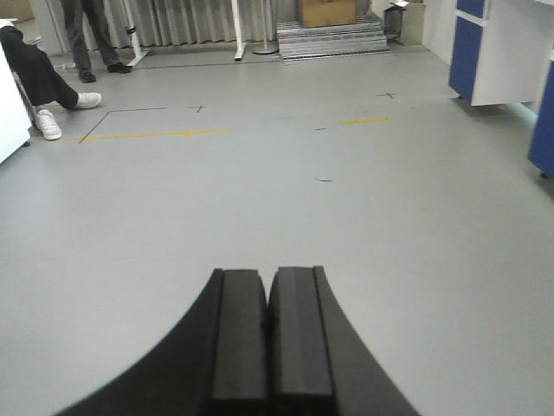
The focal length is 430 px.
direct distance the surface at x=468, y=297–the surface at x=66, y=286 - 4 ft
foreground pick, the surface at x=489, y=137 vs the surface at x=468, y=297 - the surface at x=468, y=297
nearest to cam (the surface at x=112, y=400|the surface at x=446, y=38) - the surface at x=112, y=400
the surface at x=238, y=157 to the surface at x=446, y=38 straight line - 7 ft
